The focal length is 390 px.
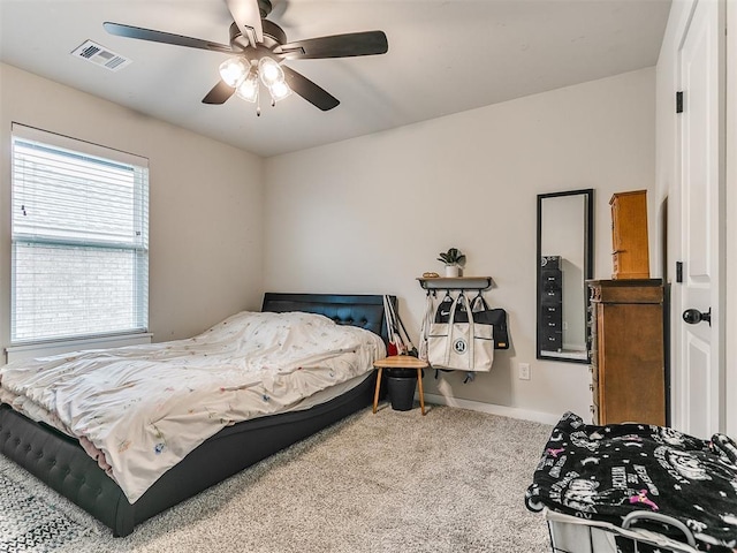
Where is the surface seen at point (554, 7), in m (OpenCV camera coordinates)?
(0.96, -1.39, 2.00)

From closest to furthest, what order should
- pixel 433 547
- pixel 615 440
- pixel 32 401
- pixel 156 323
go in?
pixel 615 440
pixel 433 547
pixel 32 401
pixel 156 323

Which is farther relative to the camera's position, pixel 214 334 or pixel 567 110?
pixel 214 334

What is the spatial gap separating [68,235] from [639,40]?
13.0 feet

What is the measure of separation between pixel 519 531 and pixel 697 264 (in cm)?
127

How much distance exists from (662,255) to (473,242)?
131 cm

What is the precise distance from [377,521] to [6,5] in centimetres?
314

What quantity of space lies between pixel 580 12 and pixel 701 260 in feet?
4.97

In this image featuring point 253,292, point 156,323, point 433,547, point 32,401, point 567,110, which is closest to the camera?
point 433,547

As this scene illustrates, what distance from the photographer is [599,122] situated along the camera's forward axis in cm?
272

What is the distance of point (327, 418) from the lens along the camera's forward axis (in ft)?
9.02

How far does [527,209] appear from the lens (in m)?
2.98

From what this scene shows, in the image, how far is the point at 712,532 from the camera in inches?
21.0

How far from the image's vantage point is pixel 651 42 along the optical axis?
228cm

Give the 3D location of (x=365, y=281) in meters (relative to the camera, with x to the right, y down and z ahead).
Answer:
(-0.03, 0.05, 3.74)

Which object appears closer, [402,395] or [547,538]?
[547,538]

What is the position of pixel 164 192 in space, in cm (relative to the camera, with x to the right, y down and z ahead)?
(-181, -74, 341)

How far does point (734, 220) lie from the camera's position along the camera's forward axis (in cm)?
104

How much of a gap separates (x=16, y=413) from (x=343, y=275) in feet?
8.33

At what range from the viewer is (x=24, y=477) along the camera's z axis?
2.00 m

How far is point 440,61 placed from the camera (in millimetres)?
2482

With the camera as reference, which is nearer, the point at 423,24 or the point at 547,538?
the point at 547,538

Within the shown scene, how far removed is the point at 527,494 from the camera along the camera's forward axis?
0.66 metres
